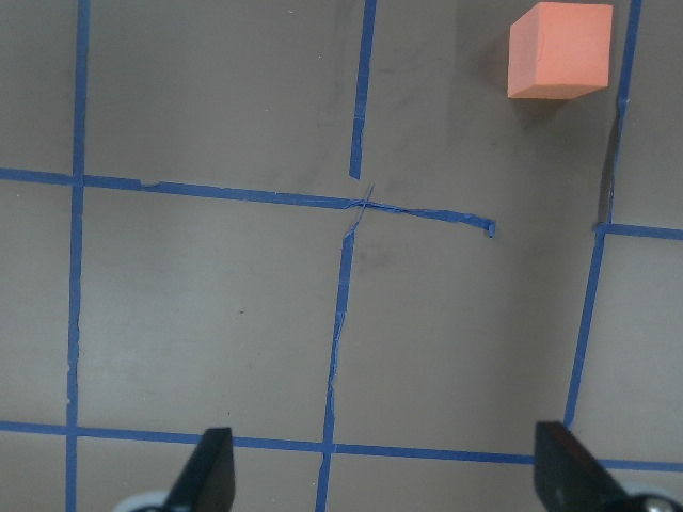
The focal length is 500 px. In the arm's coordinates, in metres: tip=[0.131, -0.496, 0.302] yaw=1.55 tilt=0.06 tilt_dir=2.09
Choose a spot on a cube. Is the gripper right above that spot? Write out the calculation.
Cube: pixel (558, 40)
Spot straight below the gripper: (341, 291)
Offset right in the image ≈ 0.171 m
Offset up in the image ≈ 0.203 m
Image right, in the arm's axes = (cos(yaw), sin(yaw)) = (cos(1.55), sin(1.55)) = (0.021, 1.000)
Image up, in the arm's axes = (-sin(yaw), cos(yaw)) = (-1.000, 0.021)
Move = offset right × image right + offset up × image up = 0.171 × (0.021, 1.000) + 0.203 × (-1.000, 0.021) = (-0.199, 0.175) m
Target = tip + move = (0.131, -0.496) + (-0.199, 0.175) = (-0.068, -0.321) m
Distance to move = √((-0.199)² + 0.175²) = 0.265 m
Lined up (within 0.02 m)? 0.265 ≥ 0.02, so no
